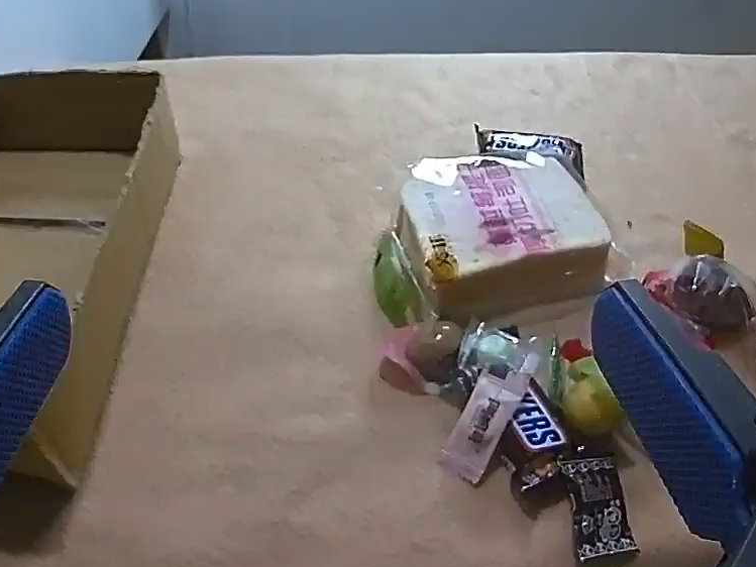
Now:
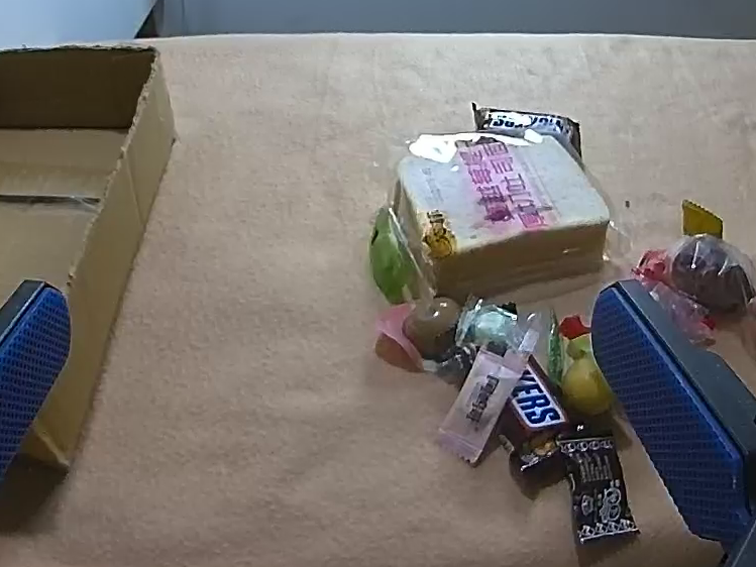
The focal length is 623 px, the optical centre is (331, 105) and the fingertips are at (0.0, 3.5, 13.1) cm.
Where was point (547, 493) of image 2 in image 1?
[548, 513]
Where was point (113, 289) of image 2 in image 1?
[120, 311]
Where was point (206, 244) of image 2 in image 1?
[213, 269]
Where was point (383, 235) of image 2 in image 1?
[386, 259]
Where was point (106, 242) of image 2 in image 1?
[113, 266]
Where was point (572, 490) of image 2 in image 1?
[573, 510]
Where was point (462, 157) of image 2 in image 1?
[464, 181]
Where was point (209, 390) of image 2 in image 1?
[216, 413]
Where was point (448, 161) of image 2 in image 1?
[450, 185]
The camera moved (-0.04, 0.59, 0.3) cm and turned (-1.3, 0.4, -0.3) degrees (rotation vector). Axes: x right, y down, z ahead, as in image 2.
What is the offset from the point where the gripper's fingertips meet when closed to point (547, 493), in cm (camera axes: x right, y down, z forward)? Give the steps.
Match in image 1: (548, 513)
Lens distortion: too large to triangulate
Estimated depth ≈ 20.4 cm
Right of the camera ≈ 8.7 cm
Down from the camera ≈ 15.6 cm
Offset = (right, down, depth) − fingertips = (8.7, 15.6, 20.4) − (0.0, 3.5, 13.1) = (8.7, 12.1, 7.3) cm
Is that point where the fingertips would close? no
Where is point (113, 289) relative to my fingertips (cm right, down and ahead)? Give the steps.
Match in image 1: (120, 311)
Lens distortion: too large to triangulate
Estimated depth ≈ 28.1 cm
Right of the camera ≈ -10.6 cm
Down from the camera ≈ 8.9 cm
Offset = (right, down, depth) − fingertips = (-10.6, 8.9, 28.1) − (0.0, 3.5, 13.1) = (-10.6, 5.4, 15.0) cm
Is that point where the fingertips would close? no
